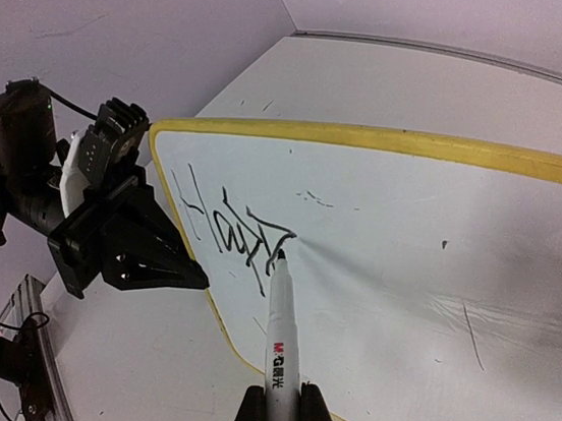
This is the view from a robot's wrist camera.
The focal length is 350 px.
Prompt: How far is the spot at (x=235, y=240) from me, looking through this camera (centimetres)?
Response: 18.1 centimetres

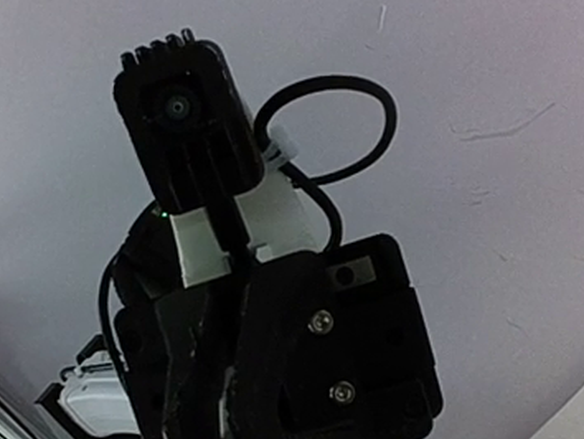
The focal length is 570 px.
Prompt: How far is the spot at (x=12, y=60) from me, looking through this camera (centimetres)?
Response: 61.7 centimetres

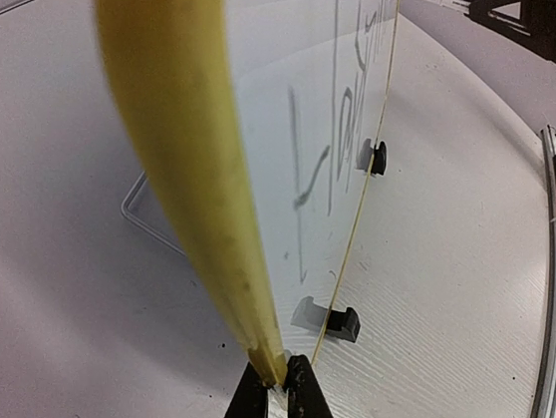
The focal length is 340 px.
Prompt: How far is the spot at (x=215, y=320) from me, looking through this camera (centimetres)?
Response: 19.7 centimetres

